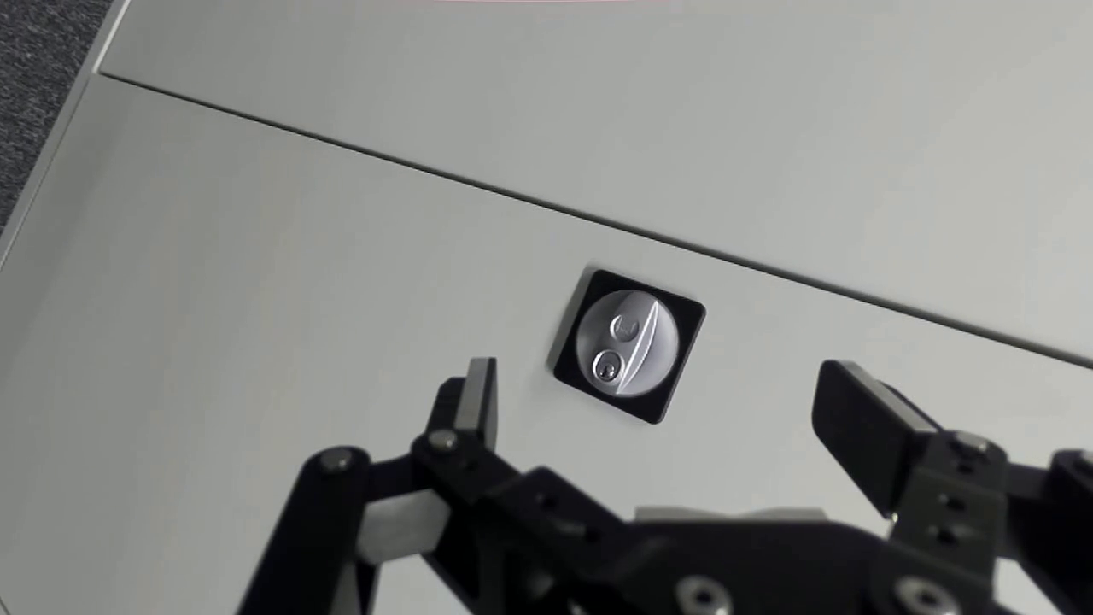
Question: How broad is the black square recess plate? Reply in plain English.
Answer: 8.4cm wide.

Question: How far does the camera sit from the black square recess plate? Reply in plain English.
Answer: Approximately 38.9cm.

